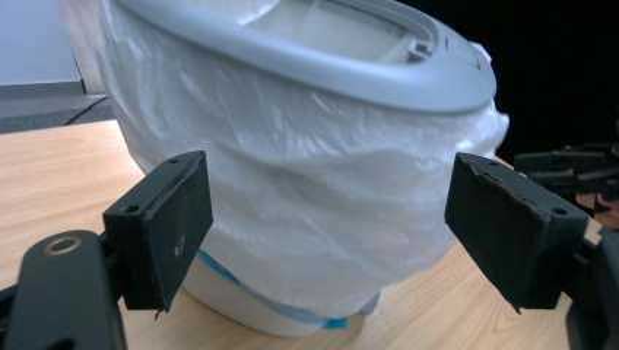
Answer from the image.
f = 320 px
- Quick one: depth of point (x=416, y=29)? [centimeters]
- 23.3 cm
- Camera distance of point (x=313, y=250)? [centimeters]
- 15.4 cm
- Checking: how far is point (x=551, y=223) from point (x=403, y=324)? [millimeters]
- 288 mm
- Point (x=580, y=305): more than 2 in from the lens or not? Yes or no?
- yes
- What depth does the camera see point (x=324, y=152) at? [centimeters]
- 12.8 cm
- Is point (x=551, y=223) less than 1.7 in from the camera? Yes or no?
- no
